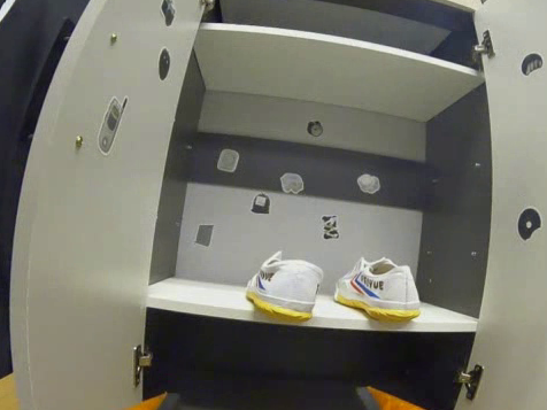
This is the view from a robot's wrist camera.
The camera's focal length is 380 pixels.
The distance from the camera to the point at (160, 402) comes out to 128 mm.
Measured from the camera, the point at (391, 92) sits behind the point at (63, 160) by 427 mm.
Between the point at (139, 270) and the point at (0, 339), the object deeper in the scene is the point at (0, 339).
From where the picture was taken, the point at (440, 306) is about 566 mm away.
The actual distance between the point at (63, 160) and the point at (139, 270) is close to 219 mm.
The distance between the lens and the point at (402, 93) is 633 mm.
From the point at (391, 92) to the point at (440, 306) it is 447 mm.
